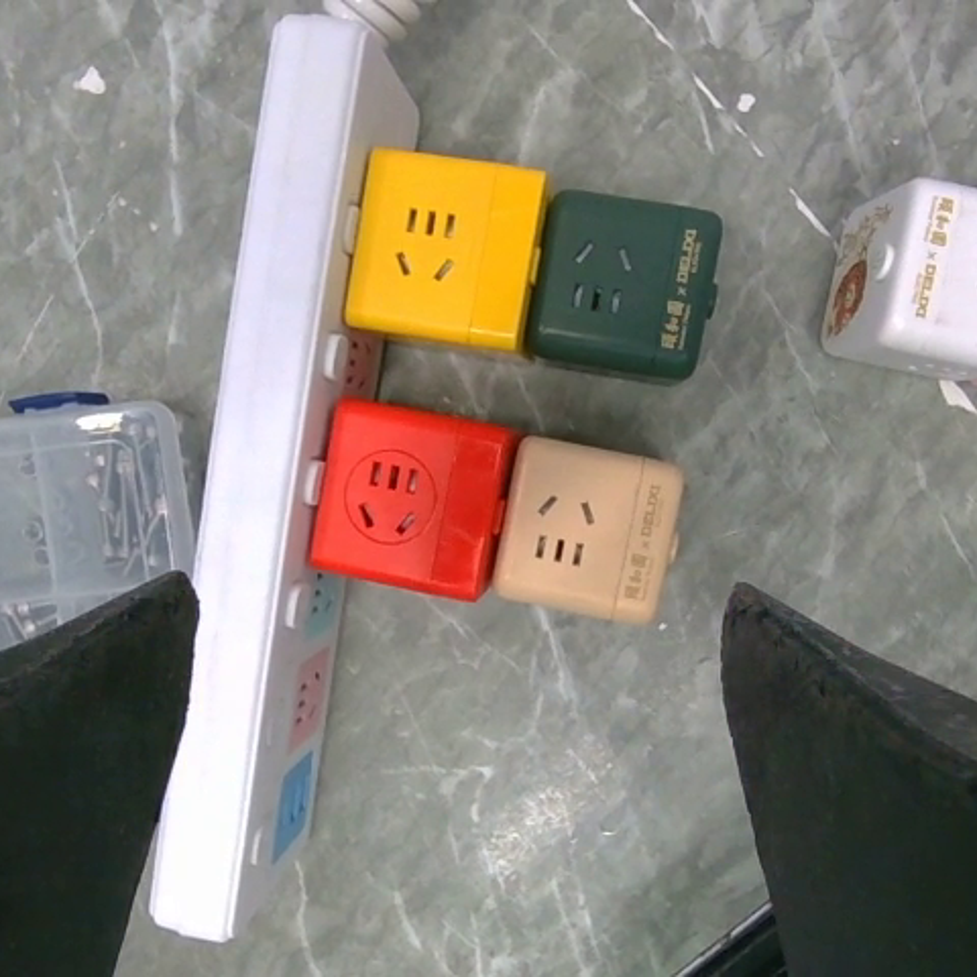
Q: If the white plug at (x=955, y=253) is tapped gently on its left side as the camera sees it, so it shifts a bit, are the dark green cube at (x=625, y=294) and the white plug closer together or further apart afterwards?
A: further apart
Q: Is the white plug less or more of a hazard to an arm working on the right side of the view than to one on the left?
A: more
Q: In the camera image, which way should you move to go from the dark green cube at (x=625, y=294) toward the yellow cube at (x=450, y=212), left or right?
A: left
